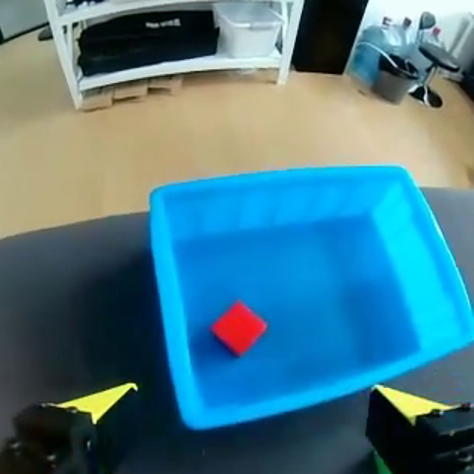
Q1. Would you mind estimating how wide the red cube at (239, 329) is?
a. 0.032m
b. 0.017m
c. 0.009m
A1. a

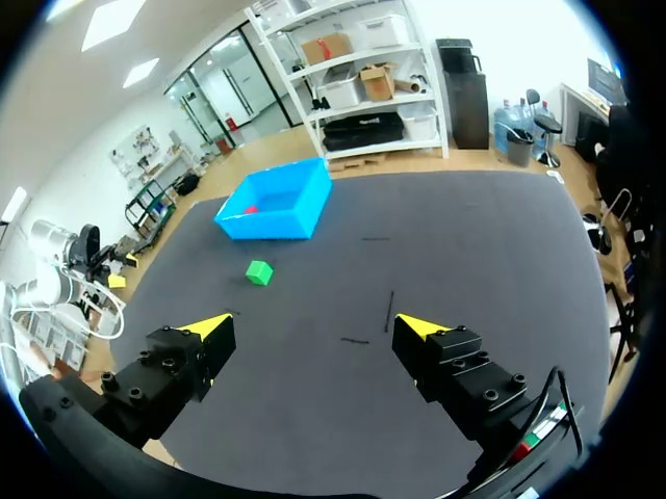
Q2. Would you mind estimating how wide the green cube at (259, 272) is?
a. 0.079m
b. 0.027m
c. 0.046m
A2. c

